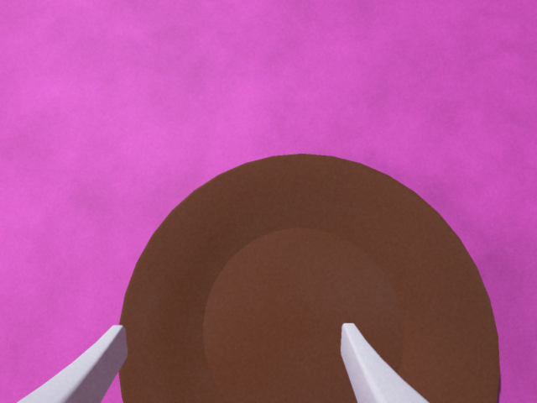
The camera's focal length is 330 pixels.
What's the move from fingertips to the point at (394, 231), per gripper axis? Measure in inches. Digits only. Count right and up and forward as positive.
(4.0, 0.2, 4.2)
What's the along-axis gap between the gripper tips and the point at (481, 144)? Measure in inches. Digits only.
5.7
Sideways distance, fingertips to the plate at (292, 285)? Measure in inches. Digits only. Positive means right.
1.2
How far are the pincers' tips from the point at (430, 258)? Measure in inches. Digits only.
6.1
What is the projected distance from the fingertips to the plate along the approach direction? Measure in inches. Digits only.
4.0
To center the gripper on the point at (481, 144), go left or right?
right
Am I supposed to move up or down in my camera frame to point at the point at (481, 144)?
up
